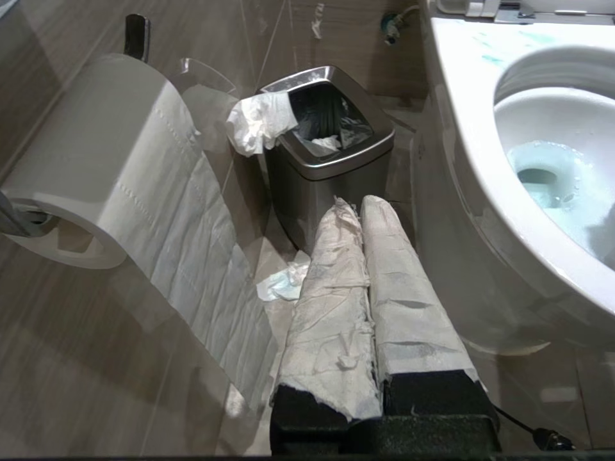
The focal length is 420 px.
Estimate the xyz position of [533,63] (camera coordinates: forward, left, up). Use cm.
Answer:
(55.8, -30.7, 22.6)

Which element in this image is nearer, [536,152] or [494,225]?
[494,225]

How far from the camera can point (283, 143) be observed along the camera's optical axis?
0.676m

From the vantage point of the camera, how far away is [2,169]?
0.837 feet

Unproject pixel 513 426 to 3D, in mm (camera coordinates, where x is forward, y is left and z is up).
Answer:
(682, -344, -328)

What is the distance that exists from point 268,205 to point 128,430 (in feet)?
1.897

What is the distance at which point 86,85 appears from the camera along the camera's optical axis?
0.761ft

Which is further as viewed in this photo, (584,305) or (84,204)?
(584,305)

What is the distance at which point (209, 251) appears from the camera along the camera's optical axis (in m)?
0.333

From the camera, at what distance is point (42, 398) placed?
0.303 m

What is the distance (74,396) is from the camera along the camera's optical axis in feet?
1.108

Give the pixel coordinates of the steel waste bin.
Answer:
[327,150]

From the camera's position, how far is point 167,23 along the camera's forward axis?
1.364ft

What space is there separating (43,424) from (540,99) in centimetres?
69.6

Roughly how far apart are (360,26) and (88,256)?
97.4 centimetres

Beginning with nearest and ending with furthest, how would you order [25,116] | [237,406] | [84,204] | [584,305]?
1. [84,204]
2. [25,116]
3. [584,305]
4. [237,406]

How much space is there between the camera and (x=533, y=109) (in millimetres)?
610
